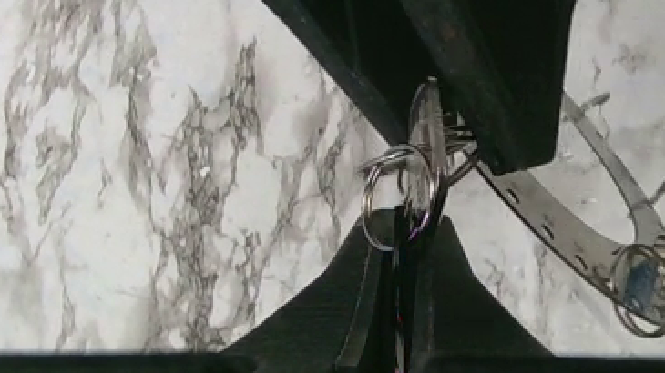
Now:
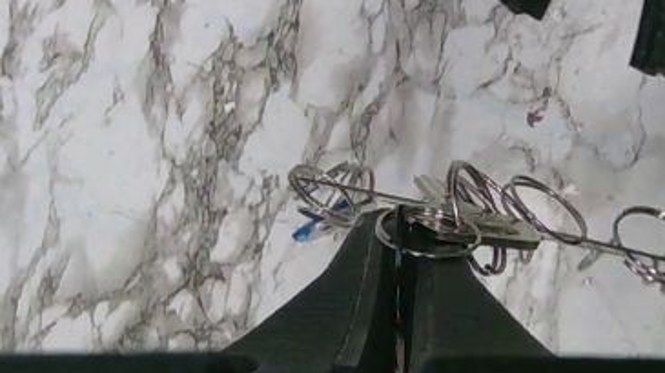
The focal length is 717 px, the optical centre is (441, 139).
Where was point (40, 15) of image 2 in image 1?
[31, 114]
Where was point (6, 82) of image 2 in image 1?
[11, 183]
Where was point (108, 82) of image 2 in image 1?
[96, 167]
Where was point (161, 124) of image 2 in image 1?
[147, 199]
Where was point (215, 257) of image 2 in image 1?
[214, 322]
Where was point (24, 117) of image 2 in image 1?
[30, 213]
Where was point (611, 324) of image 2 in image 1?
[606, 338]
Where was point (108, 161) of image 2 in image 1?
[106, 243]
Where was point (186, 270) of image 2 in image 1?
[189, 339]
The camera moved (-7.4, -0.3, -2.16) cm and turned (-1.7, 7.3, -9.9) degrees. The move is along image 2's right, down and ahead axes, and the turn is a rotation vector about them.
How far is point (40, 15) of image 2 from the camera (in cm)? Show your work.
In image 1: (31, 114)
Lens distortion: small
Corrected for the turn = (31, 114) rotated by (1.7, -7.3, 9.9) degrees = (-88, 5)
Shift in x = -88 − 40 = -128 px
Pixels from centre = -88 − 441 = -529 px
Depth = (focal length × move right − pixels from centre × move ahead) / shift = (717 × (-7.4) − (-529) × (-2.16)) / (-128) = (-5305.8 − 1142.64) / (-128) = -6448.44 / (-128) = 50.4 cm
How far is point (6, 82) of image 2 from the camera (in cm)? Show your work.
In image 1: (11, 183)
Lens distortion: small
Corrected for the turn = (11, 183) rotated by (1.7, -7.3, 9.9) degrees = (-123, 75)
Shift in x = -123 − 6 = -129 px
Pixels from centre = -123 − 441 = -564 px
Depth = (focal length × move right − pixels from centre × move ahead) / shift = (717 × (-7.4) − (-564) × (-2.16)) / (-129) = (-5305.8 − 1218.24) / (-129) = -6524.04 / (-129) = 50.6 cm
